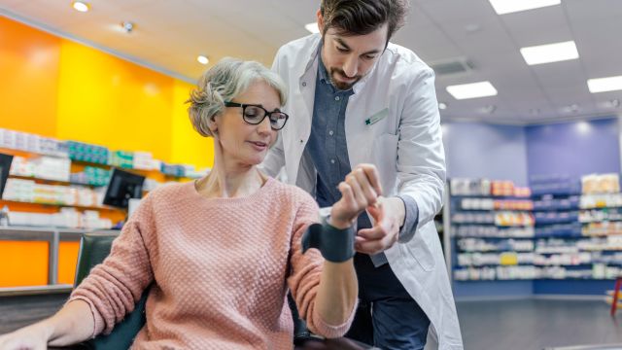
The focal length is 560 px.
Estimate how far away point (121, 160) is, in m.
7.598
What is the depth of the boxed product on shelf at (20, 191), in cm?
638.3
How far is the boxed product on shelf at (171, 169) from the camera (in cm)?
842.2
